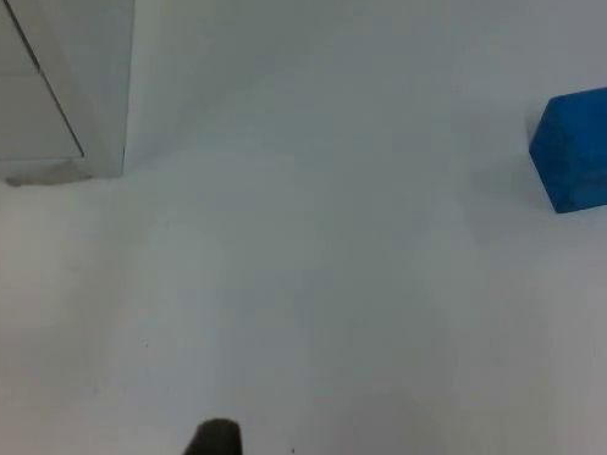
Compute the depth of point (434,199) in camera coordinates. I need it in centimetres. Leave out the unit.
45.8
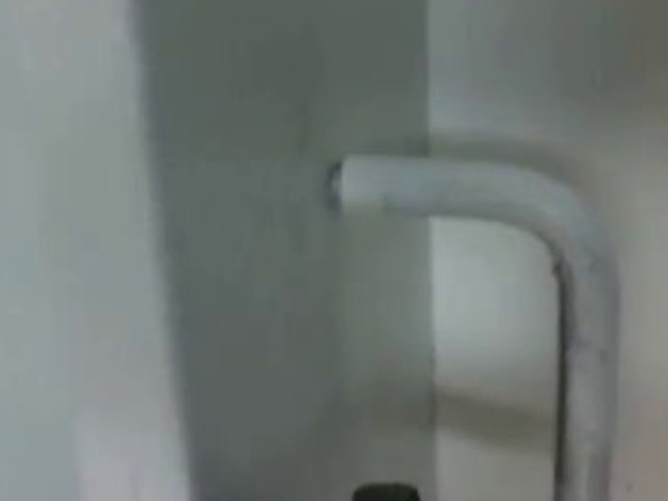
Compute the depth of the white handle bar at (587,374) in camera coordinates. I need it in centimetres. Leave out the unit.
15.6
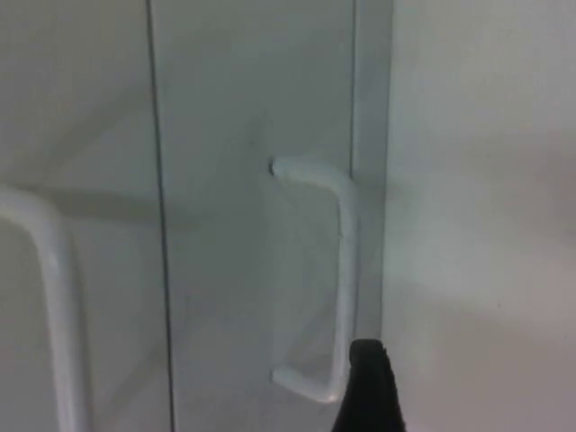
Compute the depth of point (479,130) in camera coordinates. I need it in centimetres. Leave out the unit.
18.0
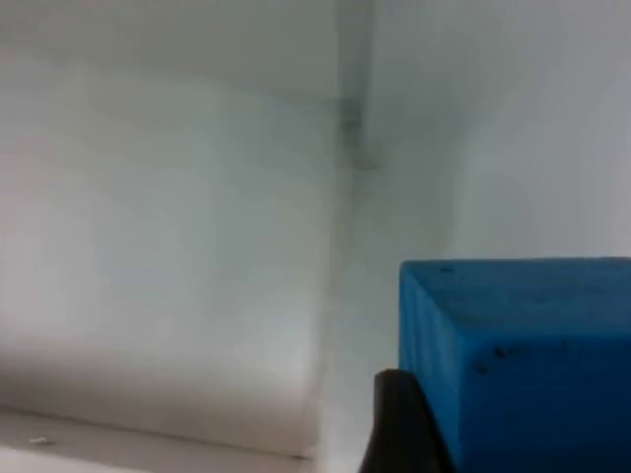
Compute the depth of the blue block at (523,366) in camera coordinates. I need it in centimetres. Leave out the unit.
8.5
